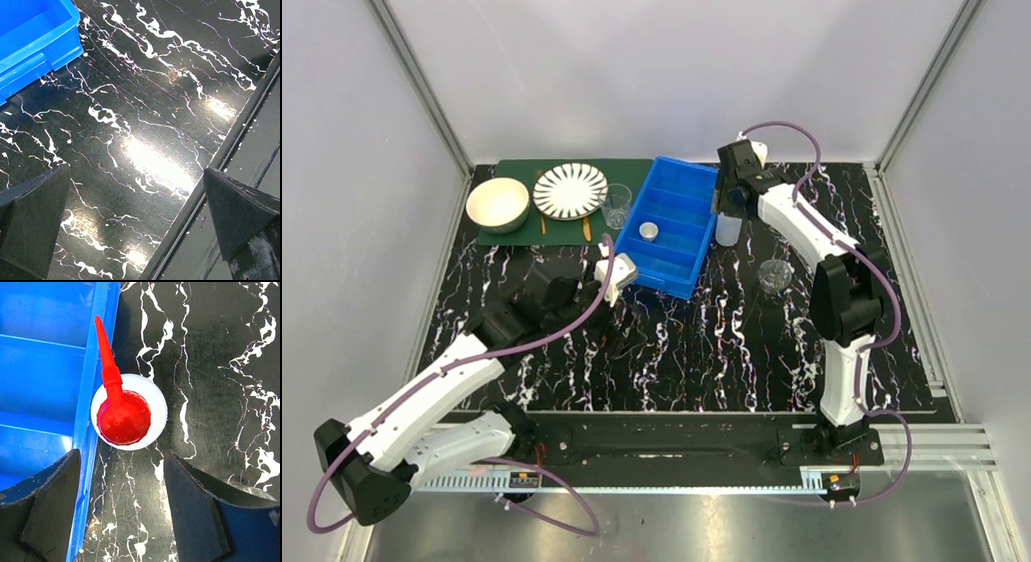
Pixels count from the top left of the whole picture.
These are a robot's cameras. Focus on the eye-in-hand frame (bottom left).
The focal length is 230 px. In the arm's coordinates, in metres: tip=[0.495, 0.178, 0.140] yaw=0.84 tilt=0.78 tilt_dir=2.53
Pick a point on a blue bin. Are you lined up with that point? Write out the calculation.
Blue bin: at (92, 387)
Spot straight below the gripper: (125, 447)
Gap right in the picture: about -0.027 m
Gap up in the picture: about 0.045 m
Picture right, in the arm's axes = (cos(yaw), sin(yaw)) = (cos(0.84), sin(0.84)) = (0.667, 0.745)
Picture up, in the arm's axes = (-sin(yaw), cos(yaw)) = (-0.745, 0.667)
Move = gap right * picture right + gap up * picture up = -0.027 * (0.667, 0.745) + 0.045 * (-0.745, 0.667) = (-0.052, 0.010) m
New position = tip + move = (0.495, 0.178) + (-0.052, 0.010) = (0.443, 0.188) m
Length of the move = sqrt((-0.052)^2 + 0.010^2) = 0.053 m
Lined up (within 0.02 m)? 0.053 >= 0.02, so no
